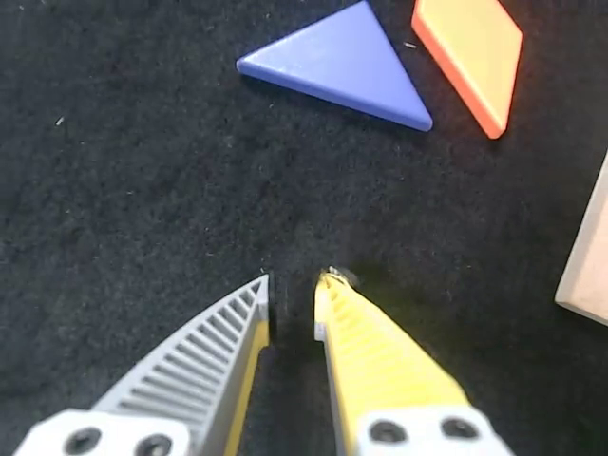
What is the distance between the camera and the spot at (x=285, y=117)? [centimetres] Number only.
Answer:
14.4
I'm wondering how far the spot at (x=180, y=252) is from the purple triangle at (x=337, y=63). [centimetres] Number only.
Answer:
7.8
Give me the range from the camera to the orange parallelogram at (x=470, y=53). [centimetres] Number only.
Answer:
13.5
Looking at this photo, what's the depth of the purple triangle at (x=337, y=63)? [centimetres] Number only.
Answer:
13.6
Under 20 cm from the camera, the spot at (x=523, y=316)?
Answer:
Yes
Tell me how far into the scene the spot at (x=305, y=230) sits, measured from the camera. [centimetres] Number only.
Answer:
14.0
